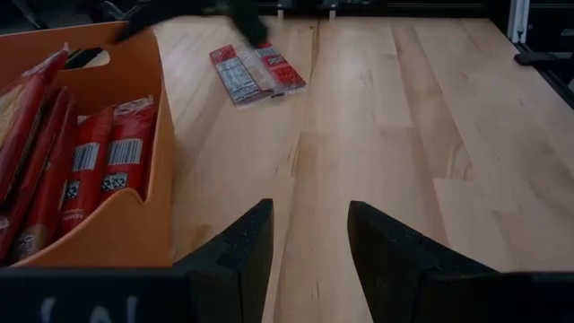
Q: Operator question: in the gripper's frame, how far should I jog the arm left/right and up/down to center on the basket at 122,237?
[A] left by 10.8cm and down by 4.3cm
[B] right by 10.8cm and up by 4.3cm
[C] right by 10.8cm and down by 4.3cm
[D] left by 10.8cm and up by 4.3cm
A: [A]
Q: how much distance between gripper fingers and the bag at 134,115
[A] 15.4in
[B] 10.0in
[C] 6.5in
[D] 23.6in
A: [B]
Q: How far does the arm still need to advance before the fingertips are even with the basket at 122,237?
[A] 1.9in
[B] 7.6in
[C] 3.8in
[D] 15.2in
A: [A]
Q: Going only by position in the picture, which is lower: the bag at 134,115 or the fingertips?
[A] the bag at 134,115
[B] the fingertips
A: [B]
